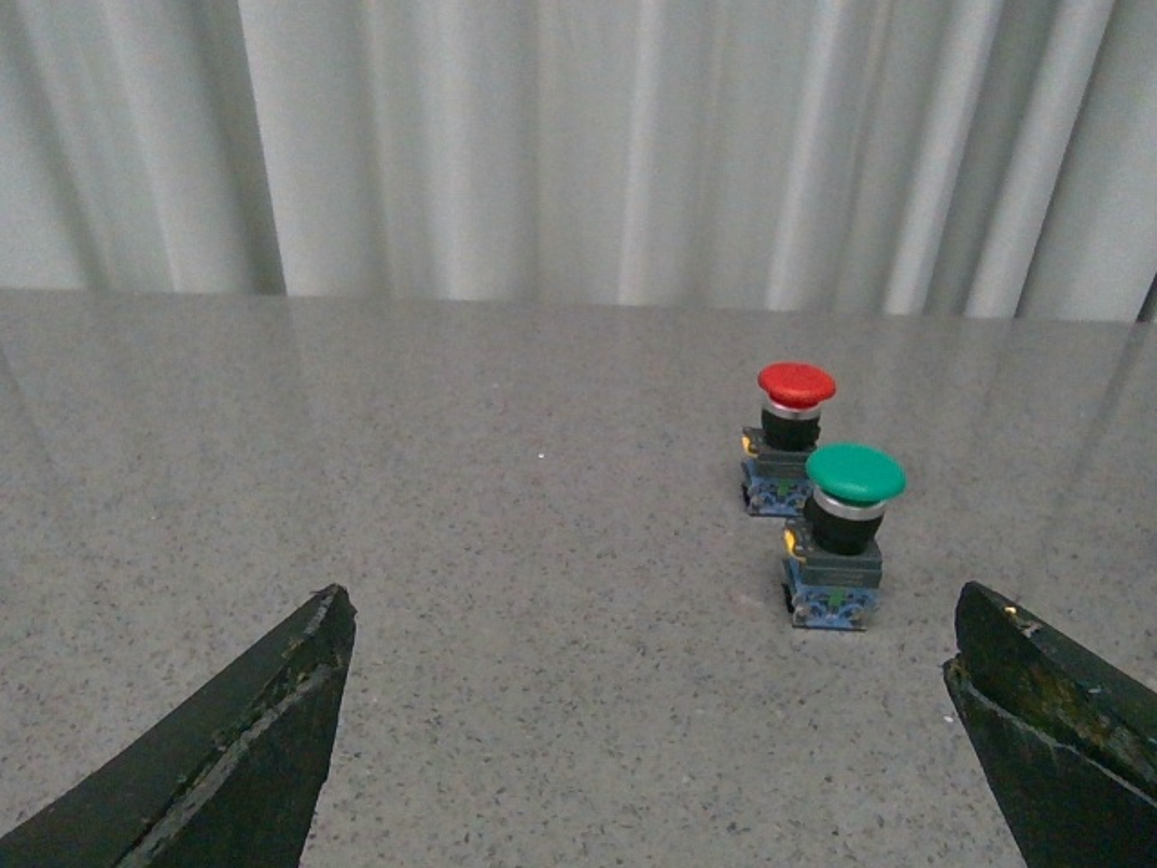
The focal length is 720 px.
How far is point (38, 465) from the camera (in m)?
0.405
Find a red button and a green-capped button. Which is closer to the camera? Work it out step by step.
Red button: at (792, 384), depth ≈ 35.2 cm
Green-capped button: at (857, 474), depth ≈ 26.9 cm
Depths: 26.9 < 35.2
Closer: green-capped button
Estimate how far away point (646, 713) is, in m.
0.264
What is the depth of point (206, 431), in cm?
44.5
